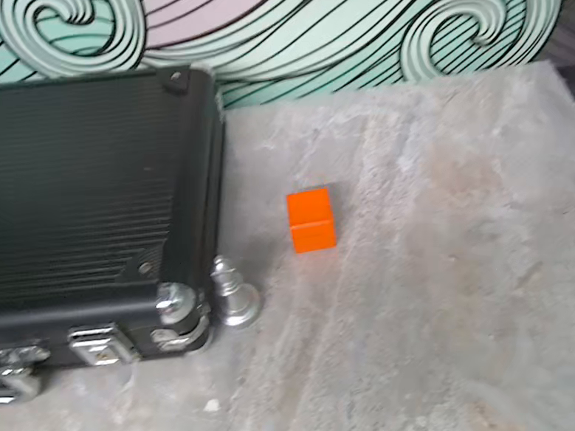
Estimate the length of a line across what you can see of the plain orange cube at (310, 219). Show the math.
Actual span ≈ 4.1 cm
Edges: (305, 190), (317, 251)
Span in the image = √((317 − 305)² + (251 − 190)²) = 62 px
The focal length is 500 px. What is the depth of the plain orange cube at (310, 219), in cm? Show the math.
Depth = focal length × actual span ÷ span in the image = 500 × 4.1 ÷ 62 = 33.1 cm
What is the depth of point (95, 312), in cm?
26.5
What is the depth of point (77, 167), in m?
0.327
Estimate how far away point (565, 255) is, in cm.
35.8
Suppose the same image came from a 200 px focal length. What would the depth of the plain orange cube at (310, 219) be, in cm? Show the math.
Depth = focal length × actual span ÷ span in the image = 200 × 4.1 ÷ 62 = 13.2 cm
